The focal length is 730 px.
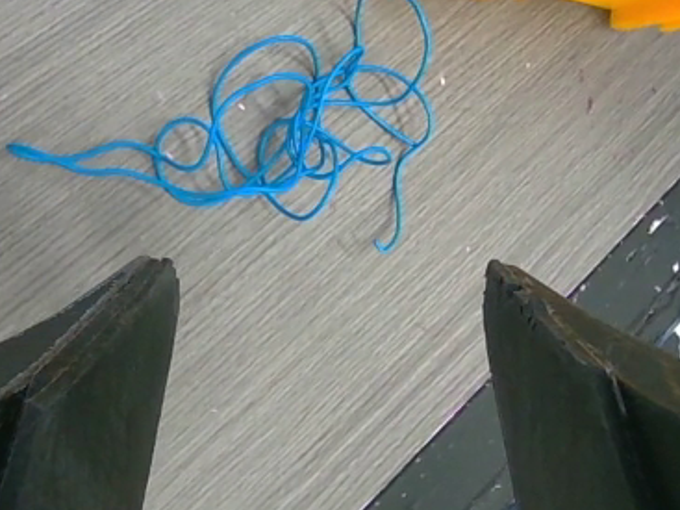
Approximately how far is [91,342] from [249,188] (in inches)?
7.20

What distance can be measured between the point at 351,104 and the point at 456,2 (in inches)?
2.92

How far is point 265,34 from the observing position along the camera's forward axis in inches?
11.23

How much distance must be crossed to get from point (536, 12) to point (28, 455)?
1.053 ft

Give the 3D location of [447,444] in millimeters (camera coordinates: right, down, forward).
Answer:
(50, 87, 346)

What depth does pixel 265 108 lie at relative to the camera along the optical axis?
289 millimetres

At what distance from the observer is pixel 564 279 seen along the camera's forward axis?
365 mm

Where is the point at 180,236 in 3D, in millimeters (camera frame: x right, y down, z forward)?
(-61, -7, 281)

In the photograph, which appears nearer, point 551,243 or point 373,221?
point 373,221

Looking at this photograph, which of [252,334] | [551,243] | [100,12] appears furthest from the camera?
[551,243]

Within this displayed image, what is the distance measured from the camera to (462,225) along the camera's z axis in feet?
1.10

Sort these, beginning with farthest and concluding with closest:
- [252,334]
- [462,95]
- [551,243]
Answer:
[551,243] > [462,95] > [252,334]

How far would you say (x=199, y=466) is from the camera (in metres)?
0.30

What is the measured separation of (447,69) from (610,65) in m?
0.10

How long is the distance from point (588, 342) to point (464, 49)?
0.823 ft

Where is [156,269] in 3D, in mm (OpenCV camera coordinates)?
(-34, 3, 135)

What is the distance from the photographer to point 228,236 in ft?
0.95

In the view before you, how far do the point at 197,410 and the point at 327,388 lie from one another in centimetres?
5.6

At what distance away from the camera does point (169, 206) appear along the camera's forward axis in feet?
0.91

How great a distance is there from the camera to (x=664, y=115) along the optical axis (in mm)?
383

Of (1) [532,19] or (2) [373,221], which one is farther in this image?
(1) [532,19]

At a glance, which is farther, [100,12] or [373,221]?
[373,221]

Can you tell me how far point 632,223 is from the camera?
38.1 cm
